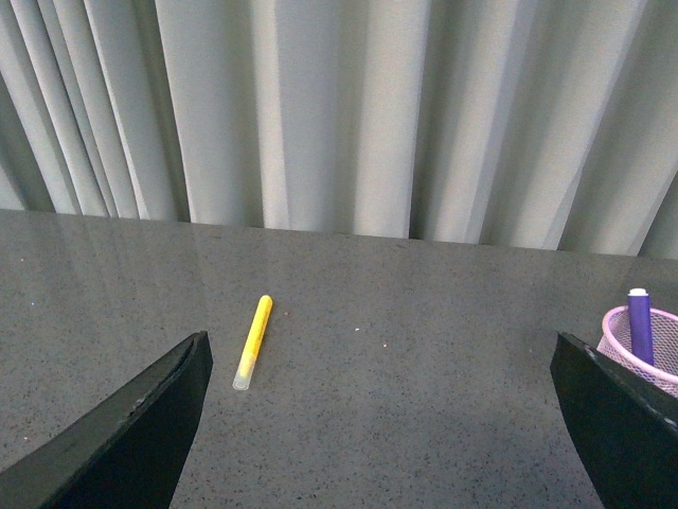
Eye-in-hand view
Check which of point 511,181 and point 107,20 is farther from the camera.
Point 511,181.

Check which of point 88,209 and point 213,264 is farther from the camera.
Point 88,209.

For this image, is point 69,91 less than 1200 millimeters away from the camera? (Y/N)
Y.

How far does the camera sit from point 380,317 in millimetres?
506 millimeters.

